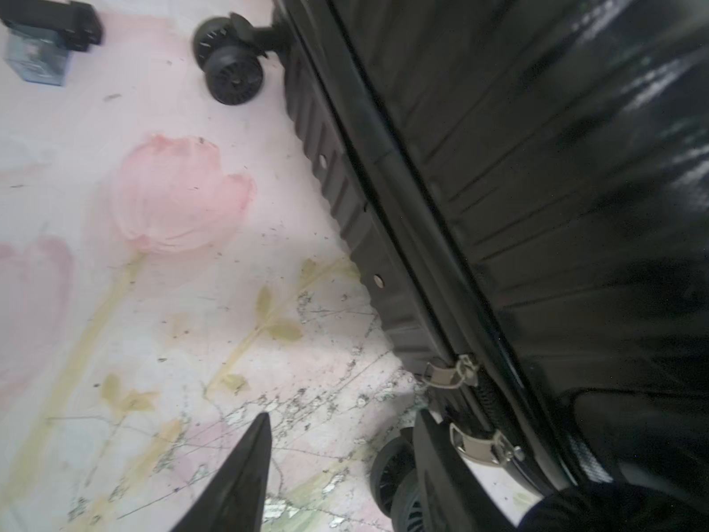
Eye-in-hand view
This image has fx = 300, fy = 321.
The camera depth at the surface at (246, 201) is 262 millimeters.
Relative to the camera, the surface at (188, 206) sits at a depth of 247 millimeters.
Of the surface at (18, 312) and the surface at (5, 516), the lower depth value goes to the surface at (5, 516).
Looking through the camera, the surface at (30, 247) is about 209 millimeters away.
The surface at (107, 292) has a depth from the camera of 214 millimeters.
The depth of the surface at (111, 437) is 193 millimeters.
